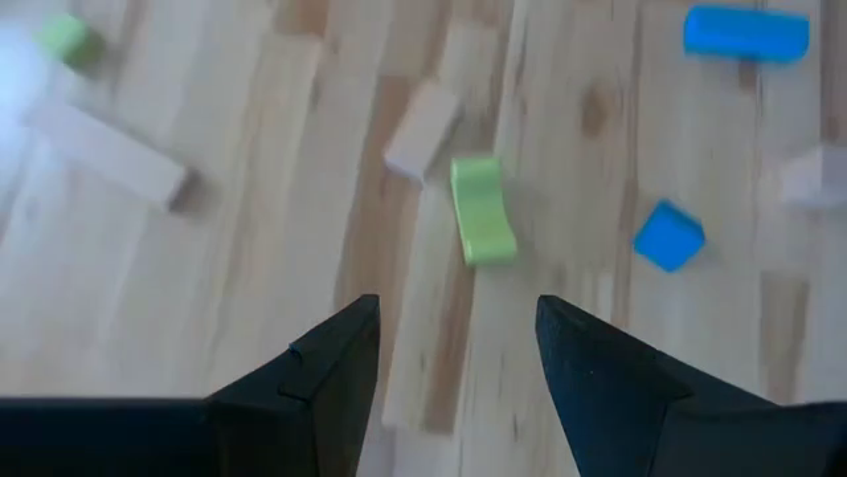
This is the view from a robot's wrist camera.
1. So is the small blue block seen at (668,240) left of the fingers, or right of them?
right
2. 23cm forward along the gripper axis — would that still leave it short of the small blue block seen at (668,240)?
nope
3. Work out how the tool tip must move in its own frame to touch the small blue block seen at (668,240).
right: 14.1cm, down: 3.4cm, forward: 15.6cm
